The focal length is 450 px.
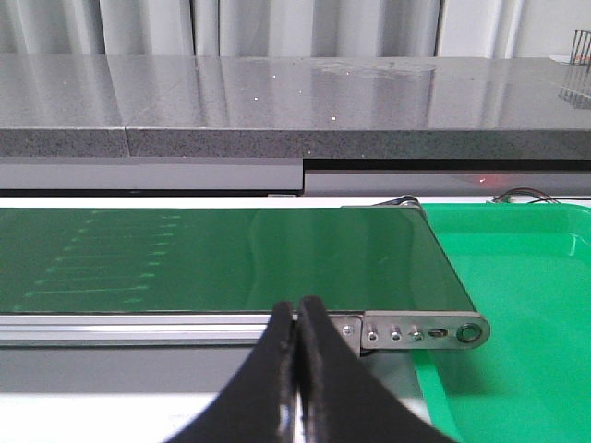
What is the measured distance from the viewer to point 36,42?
112.9 cm

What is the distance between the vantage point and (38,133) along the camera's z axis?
56.8 cm

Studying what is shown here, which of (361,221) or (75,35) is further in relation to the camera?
(75,35)

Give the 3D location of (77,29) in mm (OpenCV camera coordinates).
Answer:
(-524, -440, 1116)

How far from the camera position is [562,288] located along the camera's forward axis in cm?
42.9

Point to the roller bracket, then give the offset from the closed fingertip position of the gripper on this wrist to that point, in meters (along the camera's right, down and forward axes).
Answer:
(425, 333), offset (0.082, 0.047, 0.176)

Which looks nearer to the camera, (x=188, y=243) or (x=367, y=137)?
(x=188, y=243)

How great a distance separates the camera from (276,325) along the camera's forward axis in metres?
0.097

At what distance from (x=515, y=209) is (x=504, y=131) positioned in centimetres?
11.5

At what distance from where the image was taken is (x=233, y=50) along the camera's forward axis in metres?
1.143

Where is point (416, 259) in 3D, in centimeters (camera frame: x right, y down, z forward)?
(9.5, 3.7, 34.7)

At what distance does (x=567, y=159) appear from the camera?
0.585m

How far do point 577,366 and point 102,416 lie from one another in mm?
341

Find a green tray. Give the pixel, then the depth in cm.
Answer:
(517, 305), 40.5 cm

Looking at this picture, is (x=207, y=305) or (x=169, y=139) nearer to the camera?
(x=207, y=305)

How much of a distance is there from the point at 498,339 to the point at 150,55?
96.1 cm

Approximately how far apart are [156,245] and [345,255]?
0.151 metres

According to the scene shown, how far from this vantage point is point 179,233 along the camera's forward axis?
38.4cm

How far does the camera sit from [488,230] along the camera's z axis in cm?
51.0
